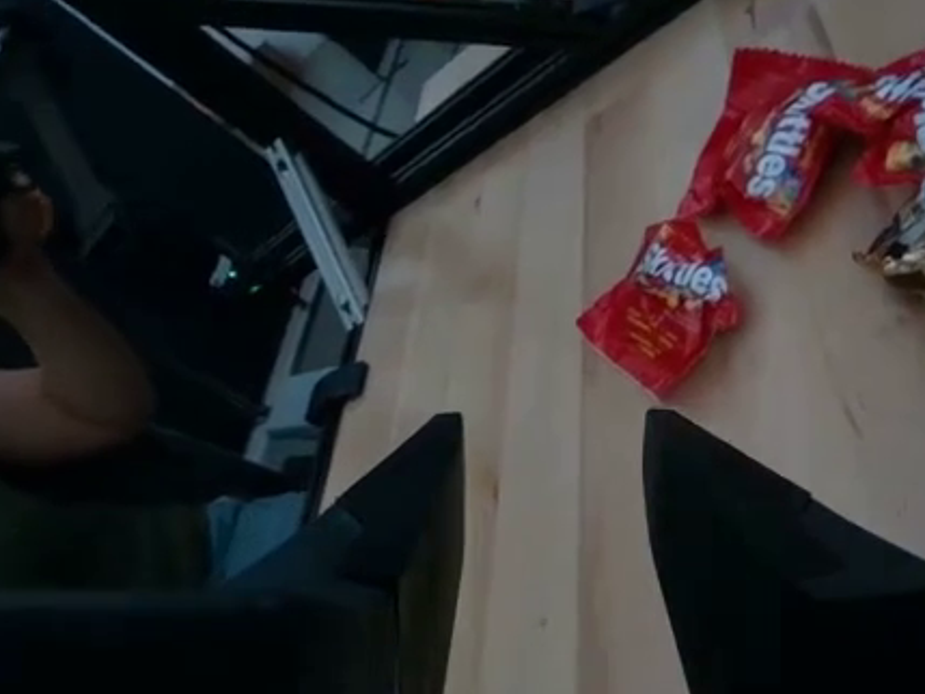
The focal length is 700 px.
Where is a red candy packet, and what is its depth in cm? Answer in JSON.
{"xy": [650, 324], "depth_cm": 28.8}
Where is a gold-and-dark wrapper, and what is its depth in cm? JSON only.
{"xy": [923, 251], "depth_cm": 21.2}
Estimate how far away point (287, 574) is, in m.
0.059
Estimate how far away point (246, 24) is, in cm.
45.5
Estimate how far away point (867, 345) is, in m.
0.228
